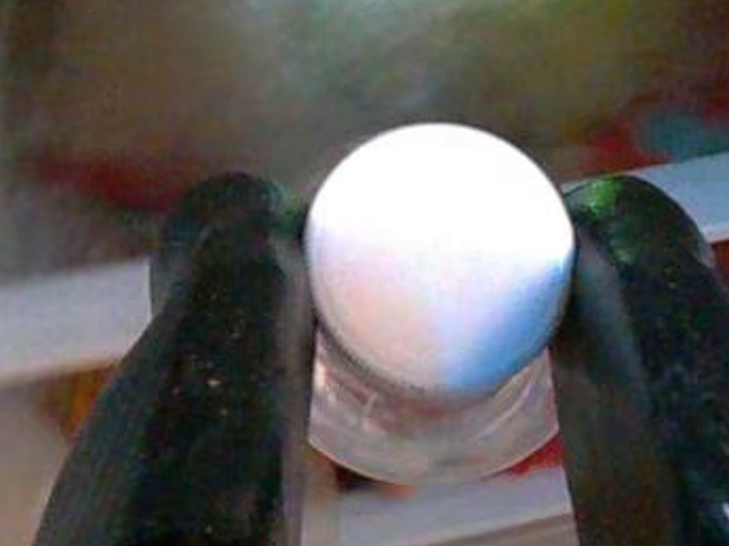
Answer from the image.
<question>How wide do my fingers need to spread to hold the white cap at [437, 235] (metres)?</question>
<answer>About 0.028m.</answer>
